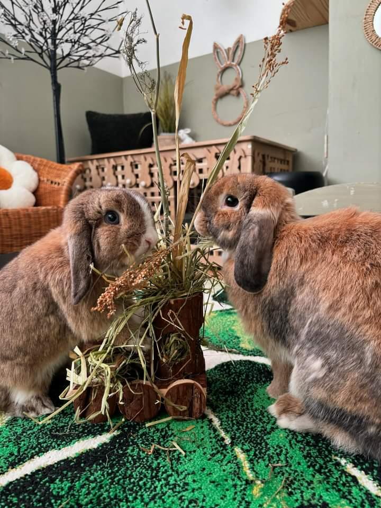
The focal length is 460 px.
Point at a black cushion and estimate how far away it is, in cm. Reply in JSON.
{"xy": [119, 132], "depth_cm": 262.7}
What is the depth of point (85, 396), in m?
1.093
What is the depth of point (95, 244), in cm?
110.3
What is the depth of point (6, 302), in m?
1.124
